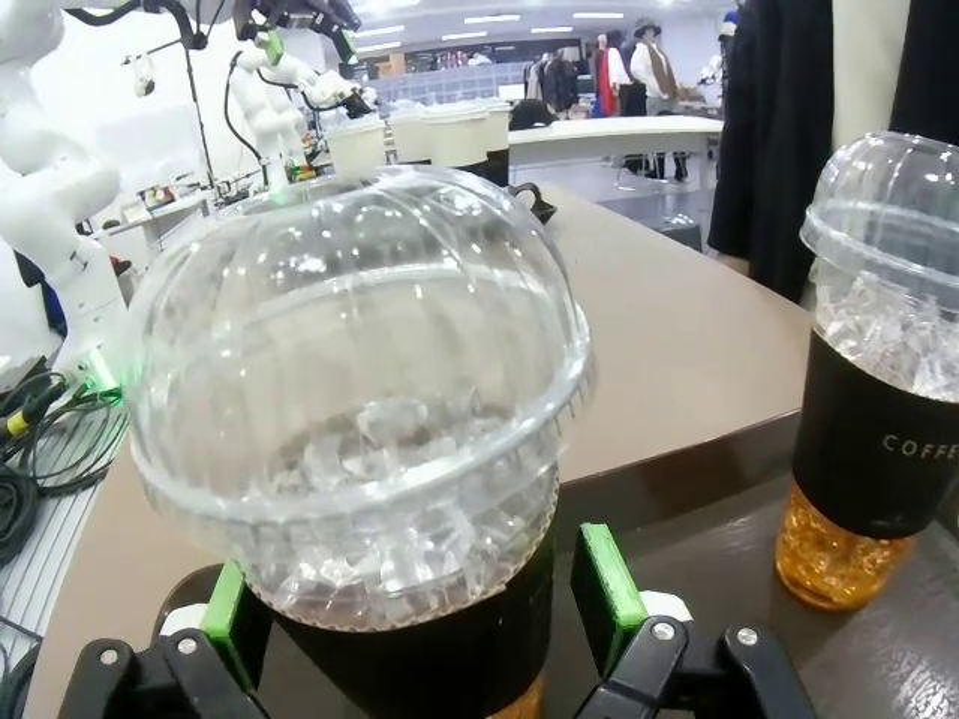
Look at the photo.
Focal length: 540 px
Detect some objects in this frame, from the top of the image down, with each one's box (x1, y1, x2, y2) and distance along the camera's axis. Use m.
- black coat: [709, 0, 959, 301]; 0.488 m
- black coat: [542, 58, 578, 112]; 5.506 m
- white paper cup: [426, 103, 488, 171]; 0.648 m
- white paper cup: [390, 108, 432, 163]; 0.709 m
- white paper cup: [325, 115, 387, 175]; 0.678 m
- dark brown tray: [261, 415, 959, 719]; 0.240 m

